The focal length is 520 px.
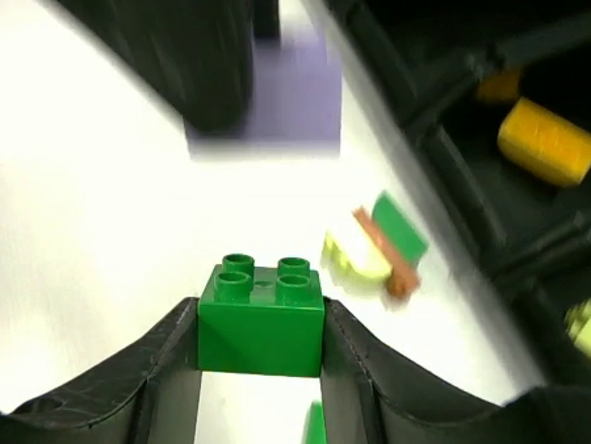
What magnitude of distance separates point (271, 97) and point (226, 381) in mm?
259

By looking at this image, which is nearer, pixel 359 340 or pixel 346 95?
pixel 359 340

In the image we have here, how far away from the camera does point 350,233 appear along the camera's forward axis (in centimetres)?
34.0

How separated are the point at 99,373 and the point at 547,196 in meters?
0.37

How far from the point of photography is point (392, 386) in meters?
0.08

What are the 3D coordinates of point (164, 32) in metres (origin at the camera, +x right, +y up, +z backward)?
(-0.024, 0.035, -0.095)

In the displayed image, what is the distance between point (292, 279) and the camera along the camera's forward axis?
13.9 centimetres

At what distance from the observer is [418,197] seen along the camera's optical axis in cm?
38.6

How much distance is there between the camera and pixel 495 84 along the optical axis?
352 millimetres

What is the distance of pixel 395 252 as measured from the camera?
33.4cm

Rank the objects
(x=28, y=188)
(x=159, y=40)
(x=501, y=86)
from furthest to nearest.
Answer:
(x=28, y=188)
(x=501, y=86)
(x=159, y=40)

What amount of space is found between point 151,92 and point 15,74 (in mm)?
404

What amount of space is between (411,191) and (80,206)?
246 millimetres

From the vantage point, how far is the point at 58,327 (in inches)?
13.40

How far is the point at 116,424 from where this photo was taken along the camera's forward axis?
2.45 inches

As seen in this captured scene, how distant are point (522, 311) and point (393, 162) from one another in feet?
0.47

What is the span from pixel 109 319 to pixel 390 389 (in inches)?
11.82

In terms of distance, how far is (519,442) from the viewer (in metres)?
0.04

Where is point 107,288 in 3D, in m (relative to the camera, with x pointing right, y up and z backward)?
(-0.132, -0.046, -0.353)

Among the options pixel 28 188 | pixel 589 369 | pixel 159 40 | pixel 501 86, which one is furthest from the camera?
pixel 28 188

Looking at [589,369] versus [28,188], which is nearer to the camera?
[589,369]

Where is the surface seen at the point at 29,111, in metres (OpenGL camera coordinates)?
(-0.219, 0.092, -0.413)

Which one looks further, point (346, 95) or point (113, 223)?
point (346, 95)
